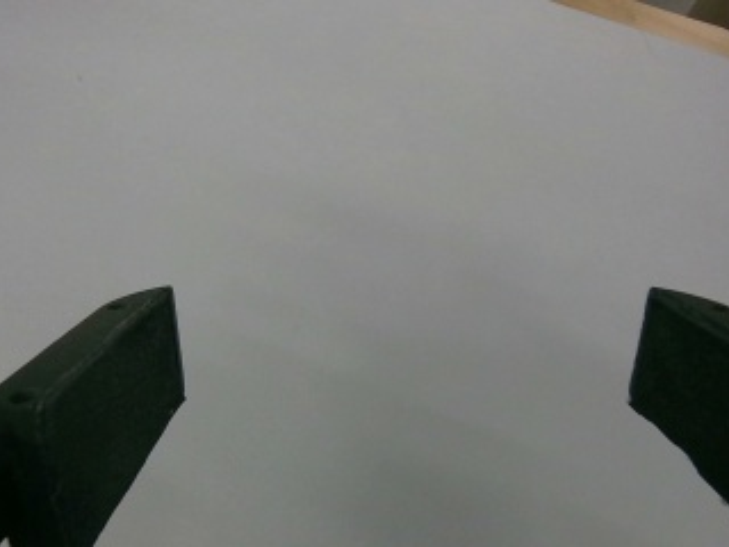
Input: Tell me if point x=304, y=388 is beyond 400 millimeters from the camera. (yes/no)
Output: No
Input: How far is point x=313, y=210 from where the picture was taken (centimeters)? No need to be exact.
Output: 19 centimeters
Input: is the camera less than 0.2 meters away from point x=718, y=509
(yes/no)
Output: Yes
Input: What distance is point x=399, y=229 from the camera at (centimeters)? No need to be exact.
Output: 19 centimeters
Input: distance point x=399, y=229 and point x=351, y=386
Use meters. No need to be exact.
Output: 0.07 meters
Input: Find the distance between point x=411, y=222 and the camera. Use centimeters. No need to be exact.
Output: 20 centimeters
